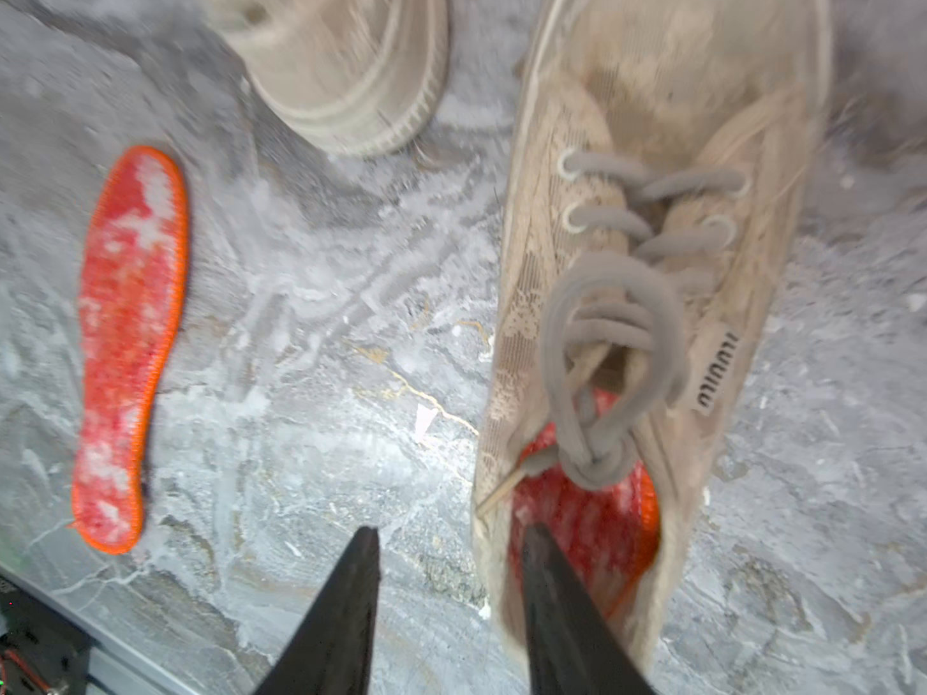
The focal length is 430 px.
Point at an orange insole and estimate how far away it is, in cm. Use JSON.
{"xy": [132, 278], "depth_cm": 24.4}
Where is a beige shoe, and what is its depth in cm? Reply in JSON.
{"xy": [323, 4], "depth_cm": 13.3}
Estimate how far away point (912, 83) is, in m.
0.15
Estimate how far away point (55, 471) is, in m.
0.29
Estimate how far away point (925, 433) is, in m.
0.16
